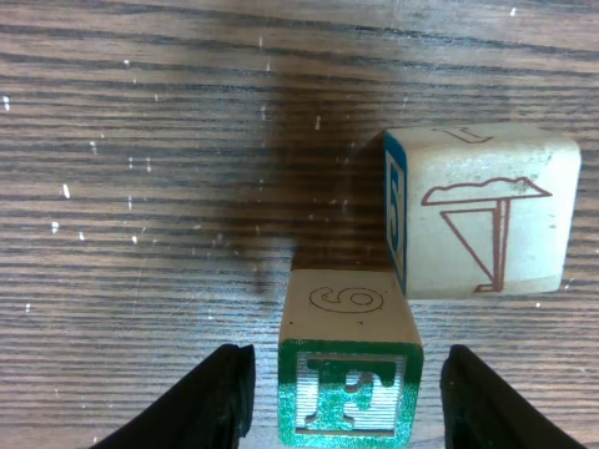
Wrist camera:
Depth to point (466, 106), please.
3.6 in.
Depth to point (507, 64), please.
3.5 in.
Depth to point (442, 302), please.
4.4 in.
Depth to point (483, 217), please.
2.8 in.
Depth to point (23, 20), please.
3.7 in.
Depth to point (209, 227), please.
4.2 in.
